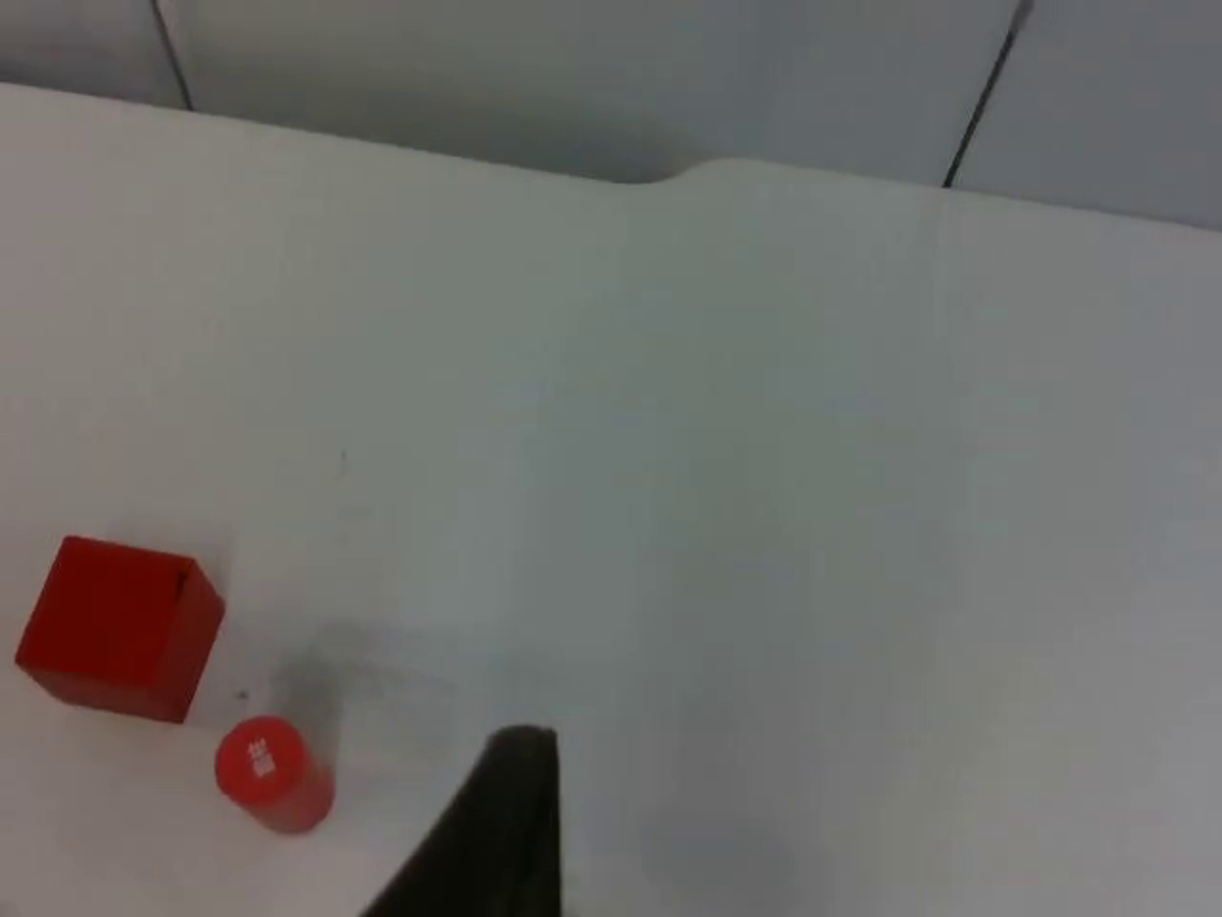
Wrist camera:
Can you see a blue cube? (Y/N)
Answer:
N
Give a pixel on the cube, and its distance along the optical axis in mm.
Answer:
(119, 631), 410 mm
